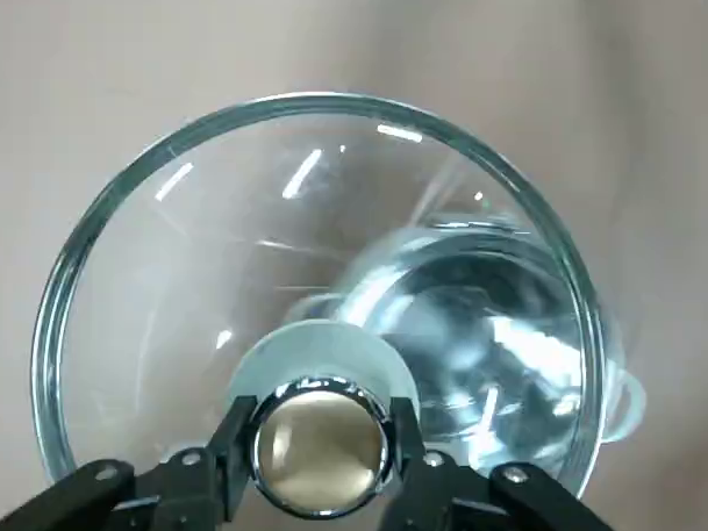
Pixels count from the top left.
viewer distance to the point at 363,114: 19.7 centimetres
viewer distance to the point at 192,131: 18.6 centimetres
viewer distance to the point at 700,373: 51.1 centimetres
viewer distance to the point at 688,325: 50.4 centimetres
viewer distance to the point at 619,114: 47.5 centimetres
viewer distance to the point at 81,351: 19.7 centimetres
